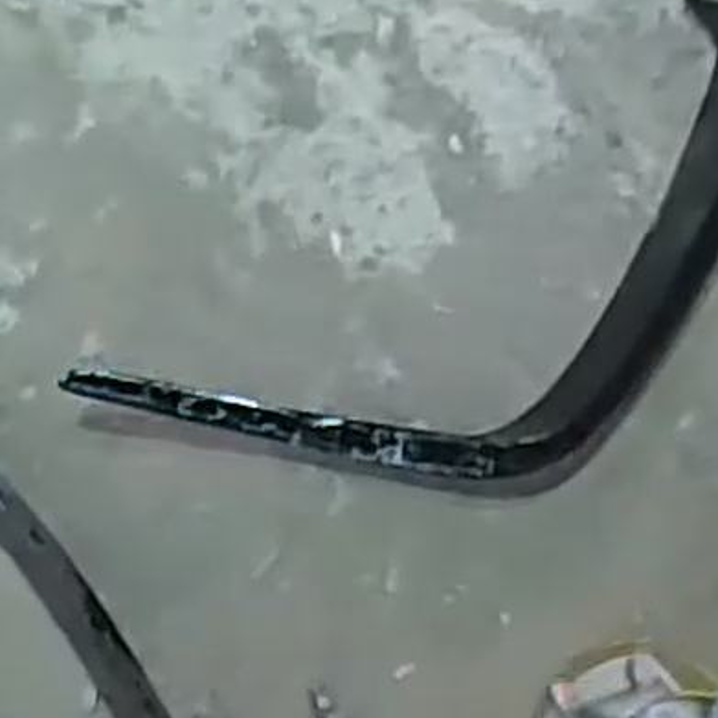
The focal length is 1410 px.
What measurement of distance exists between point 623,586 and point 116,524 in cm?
24.3

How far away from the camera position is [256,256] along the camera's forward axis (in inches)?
26.70

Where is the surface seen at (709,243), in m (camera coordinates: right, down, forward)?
(0.163, -0.054, 0.652)

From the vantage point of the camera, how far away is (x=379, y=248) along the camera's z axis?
0.673 metres

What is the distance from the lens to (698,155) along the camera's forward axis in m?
0.658

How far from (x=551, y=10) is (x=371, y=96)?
0.095 m

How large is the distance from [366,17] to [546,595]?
289 mm

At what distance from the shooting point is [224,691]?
664mm

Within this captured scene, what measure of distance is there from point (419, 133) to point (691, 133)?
5.06 inches

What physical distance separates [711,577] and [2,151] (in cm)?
39.1

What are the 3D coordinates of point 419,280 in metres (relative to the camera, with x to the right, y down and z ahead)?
(0.029, -0.037, 0.671)

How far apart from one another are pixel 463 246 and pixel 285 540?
0.163 meters

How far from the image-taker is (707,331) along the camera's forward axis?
2.179ft

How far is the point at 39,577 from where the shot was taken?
0.653 metres

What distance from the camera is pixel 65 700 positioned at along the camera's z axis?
2.168ft

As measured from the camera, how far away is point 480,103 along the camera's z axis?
0.679m

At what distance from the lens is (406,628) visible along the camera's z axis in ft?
2.166

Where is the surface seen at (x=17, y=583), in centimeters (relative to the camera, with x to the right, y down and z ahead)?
(-16.2, 10.7, 67.2)
